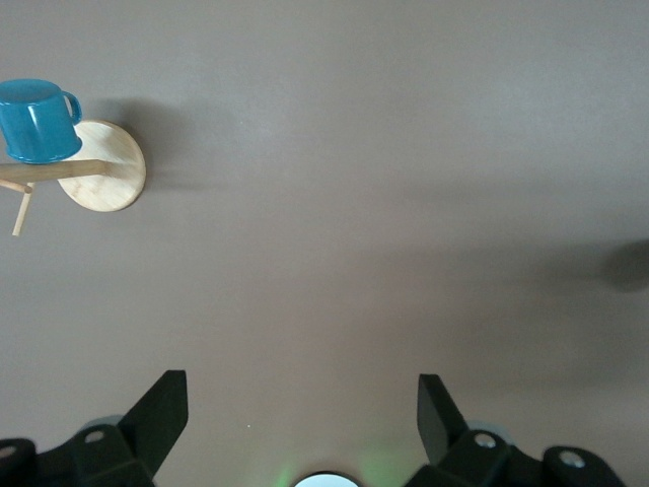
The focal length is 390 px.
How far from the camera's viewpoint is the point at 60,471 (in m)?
0.10

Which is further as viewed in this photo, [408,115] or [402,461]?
[402,461]

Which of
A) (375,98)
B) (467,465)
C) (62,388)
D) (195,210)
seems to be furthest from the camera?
(62,388)

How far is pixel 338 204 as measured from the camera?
1.912 feet

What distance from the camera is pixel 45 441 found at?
0.69 metres

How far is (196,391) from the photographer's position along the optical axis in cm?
66.6

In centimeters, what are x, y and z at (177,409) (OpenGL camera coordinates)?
(-5.5, -6.0, -14.4)

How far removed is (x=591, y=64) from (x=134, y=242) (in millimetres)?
703

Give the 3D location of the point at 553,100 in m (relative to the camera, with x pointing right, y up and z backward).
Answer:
(0.313, 0.204, -0.541)

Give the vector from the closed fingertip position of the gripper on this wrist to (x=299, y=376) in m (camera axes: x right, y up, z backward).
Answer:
(-0.036, -0.153, -0.491)

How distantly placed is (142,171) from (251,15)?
0.27 metres

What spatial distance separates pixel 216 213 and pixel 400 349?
1.186 ft

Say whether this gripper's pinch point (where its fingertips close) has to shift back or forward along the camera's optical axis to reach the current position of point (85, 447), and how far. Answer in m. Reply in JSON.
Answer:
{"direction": "back", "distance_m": 0.064}

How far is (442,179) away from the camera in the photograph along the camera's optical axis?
22.47 inches

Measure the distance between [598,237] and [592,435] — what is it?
0.35 m

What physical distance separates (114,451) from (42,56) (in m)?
0.64

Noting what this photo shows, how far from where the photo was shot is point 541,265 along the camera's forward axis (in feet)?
1.97

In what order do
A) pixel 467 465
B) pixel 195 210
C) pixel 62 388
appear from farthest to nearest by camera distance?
pixel 62 388
pixel 195 210
pixel 467 465

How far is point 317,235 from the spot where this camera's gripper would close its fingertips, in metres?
0.44

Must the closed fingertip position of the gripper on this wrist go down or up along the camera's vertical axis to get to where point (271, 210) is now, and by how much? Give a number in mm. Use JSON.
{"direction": "up", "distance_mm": 118}

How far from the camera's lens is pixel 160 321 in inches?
24.99

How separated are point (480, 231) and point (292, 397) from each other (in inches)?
16.04

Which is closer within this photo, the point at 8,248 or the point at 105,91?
the point at 105,91

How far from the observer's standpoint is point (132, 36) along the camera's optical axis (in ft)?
1.74

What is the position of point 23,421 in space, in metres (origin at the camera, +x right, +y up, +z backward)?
(-0.534, -0.305, -0.686)

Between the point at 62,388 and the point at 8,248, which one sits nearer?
the point at 8,248

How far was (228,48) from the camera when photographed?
532mm
